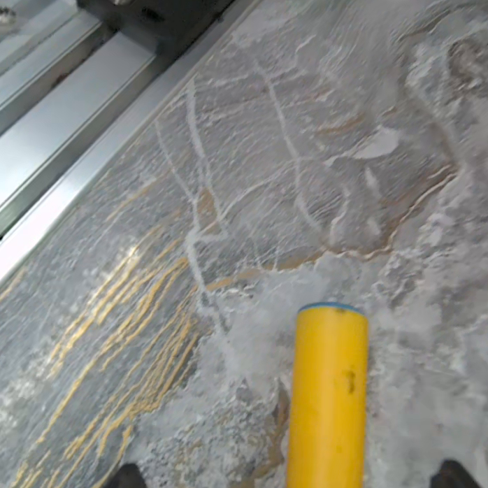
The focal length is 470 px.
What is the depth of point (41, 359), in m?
0.154
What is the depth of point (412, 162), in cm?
23.0
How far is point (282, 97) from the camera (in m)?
0.230
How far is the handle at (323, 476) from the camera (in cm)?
14.0
